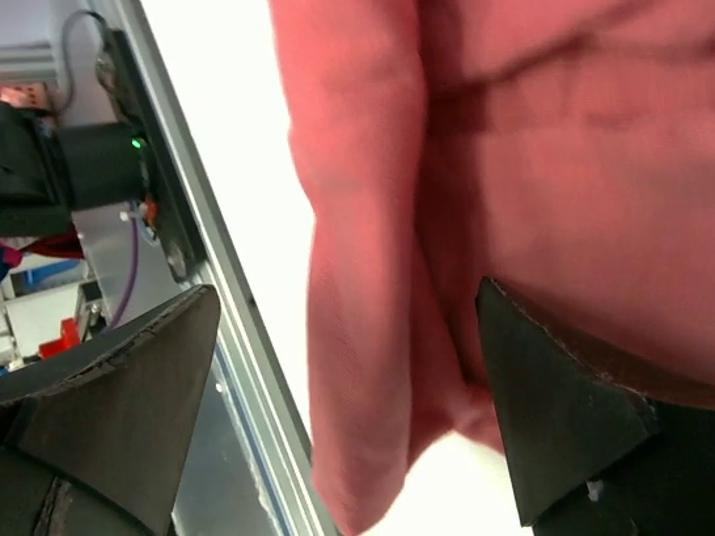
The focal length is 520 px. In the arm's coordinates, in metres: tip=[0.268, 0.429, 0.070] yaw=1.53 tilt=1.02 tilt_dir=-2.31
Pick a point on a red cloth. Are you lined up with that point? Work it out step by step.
Red cloth: at (533, 91)
Going straight down, the gripper lands at: (347, 292)
Error right in the picture ≈ 0.036 m
Error up in the picture ≈ 0.056 m
Picture right, in the arm's axes = (cos(yaw), sin(yaw)) = (cos(1.53), sin(1.53)) = (0.041, 0.999)
Picture up, in the arm's axes = (-sin(yaw), cos(yaw)) = (-0.999, 0.041)
Move = error right * picture right + error up * picture up = 0.036 * (0.041, 0.999) + 0.056 * (-0.999, 0.041) = (-0.054, 0.038) m
Target = tip + move = (0.268, 0.429) + (-0.054, 0.038) = (0.214, 0.467) m
Length of the move = sqrt((-0.054)^2 + 0.038^2) = 0.066 m
Lined up (within 0.02 m)? 0.066 >= 0.02, so no
